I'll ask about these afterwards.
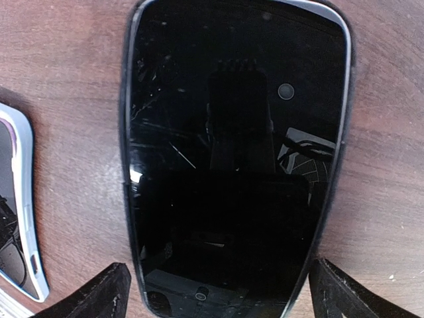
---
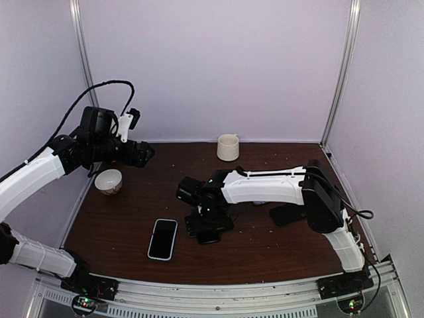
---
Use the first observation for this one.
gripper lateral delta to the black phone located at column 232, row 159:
4 millimetres right
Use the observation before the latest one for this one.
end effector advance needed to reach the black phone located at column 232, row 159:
9 millimetres
